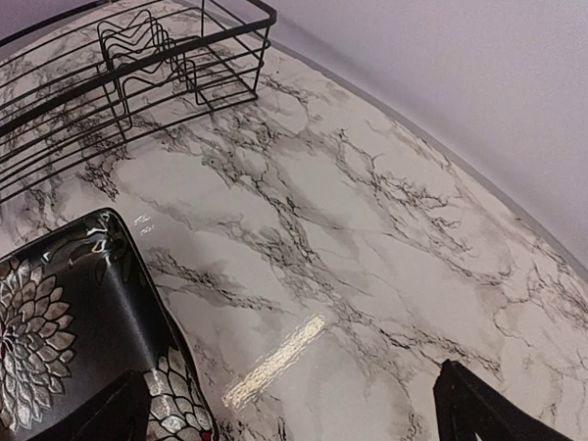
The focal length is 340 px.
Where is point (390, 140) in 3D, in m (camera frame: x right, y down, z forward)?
(0.115, -0.095, 0.384)

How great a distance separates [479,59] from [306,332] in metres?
0.34

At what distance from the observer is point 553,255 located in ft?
1.05

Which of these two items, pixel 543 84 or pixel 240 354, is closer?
pixel 240 354

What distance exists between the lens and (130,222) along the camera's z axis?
296 millimetres

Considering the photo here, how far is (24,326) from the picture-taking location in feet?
0.63

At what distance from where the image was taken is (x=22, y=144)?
0.34 m

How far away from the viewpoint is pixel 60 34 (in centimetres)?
50.6

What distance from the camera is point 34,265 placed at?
21.0 centimetres

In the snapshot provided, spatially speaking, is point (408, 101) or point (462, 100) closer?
point (462, 100)

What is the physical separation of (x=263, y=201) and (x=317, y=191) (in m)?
0.06

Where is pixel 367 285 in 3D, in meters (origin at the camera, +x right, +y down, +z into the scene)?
(0.064, 0.056, 0.285)

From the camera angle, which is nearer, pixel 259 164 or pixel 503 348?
pixel 503 348

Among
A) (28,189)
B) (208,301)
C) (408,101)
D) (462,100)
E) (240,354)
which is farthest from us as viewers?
(408,101)

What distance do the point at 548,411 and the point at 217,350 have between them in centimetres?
31.6

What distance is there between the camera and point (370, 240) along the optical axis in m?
0.31

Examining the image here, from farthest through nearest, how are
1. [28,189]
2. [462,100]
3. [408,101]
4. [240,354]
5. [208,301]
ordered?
[408,101] → [462,100] → [28,189] → [208,301] → [240,354]

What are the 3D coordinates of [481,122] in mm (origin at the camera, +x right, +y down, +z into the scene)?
(226, -117, 353)

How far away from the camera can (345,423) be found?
8.73 inches

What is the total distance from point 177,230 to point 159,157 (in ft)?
0.32

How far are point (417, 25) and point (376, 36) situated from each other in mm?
65

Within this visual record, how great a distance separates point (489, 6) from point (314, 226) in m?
0.29

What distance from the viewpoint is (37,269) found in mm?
211
